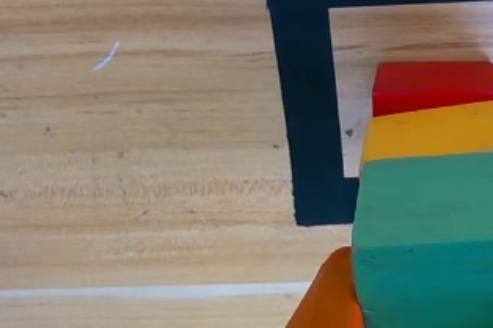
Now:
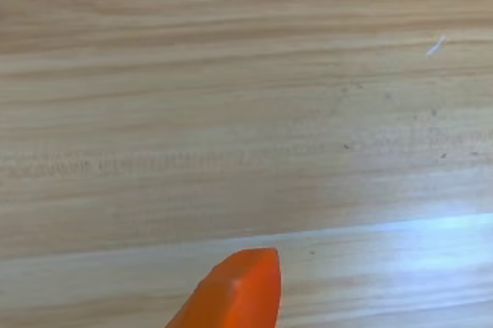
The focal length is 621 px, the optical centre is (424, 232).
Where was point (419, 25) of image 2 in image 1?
[76, 24]
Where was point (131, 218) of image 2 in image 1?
out of view
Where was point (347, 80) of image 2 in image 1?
out of view
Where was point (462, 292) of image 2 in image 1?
out of view
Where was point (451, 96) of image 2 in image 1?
[144, 133]
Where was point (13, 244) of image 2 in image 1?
out of view
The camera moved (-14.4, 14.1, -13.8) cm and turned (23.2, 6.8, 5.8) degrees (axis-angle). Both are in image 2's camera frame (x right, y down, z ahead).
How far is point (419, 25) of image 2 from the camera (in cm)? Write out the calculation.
Same point in image 1: (76, 24)
Lens distortion: small
Corrected for the turn = (76, 24) rotated by (-23.2, -6.8, -5.8) degrees = (-19, 318)
Disparity in x = -19 - 419 = -438 px
Pixels from centre = -19 - 424 = -443 px
Depth = (focal length × move right - pixels from centre × move ahead) / disparity = (621 × (-14.4) - (-443) × (-13.8)) / (-438) = (-8942.4 - 6113.4) / (-438) = -15055.8 / (-438) = 34.4 cm
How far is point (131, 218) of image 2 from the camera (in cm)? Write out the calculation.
Same point in image 1: out of view, so can't triangulate
Estimated depth ≈ 32.4 cm
